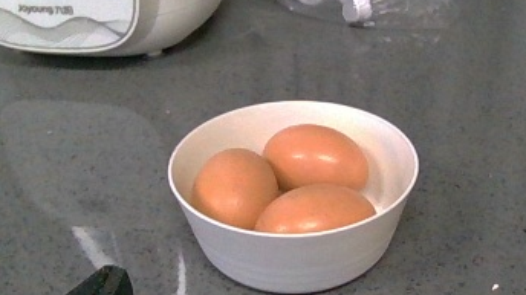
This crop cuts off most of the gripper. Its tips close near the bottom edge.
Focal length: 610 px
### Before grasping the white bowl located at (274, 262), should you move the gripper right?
no

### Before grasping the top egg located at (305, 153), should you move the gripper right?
no

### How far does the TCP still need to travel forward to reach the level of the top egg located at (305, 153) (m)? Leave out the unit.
0.191

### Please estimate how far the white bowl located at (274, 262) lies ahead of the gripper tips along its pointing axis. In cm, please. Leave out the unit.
12.1

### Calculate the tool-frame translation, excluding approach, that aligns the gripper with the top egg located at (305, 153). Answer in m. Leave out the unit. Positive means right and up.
[-0.015, -0.088]

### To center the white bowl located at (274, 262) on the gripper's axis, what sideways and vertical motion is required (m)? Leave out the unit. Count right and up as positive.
[-0.027, -0.100]

